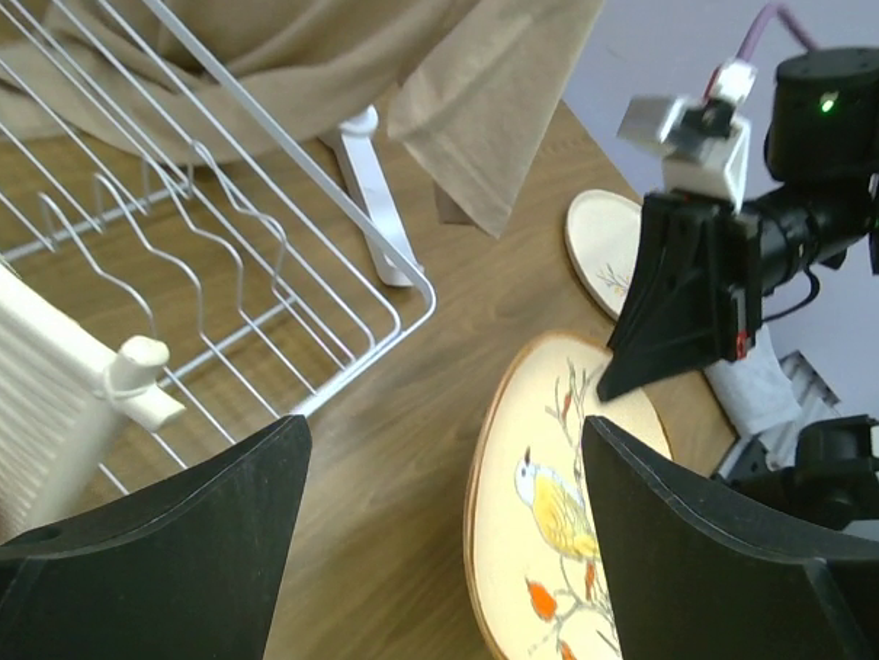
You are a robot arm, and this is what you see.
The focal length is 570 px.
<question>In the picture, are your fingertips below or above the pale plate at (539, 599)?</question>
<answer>The fingertips appear above the pale plate at (539, 599) in the picture.</answer>
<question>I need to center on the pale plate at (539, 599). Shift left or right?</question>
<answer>Right, as far as I can tell.</answer>
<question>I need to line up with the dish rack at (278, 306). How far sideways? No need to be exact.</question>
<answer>5 inches left to line up with the dish rack at (278, 306).</answer>
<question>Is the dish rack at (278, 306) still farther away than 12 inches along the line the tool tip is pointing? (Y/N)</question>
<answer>N</answer>
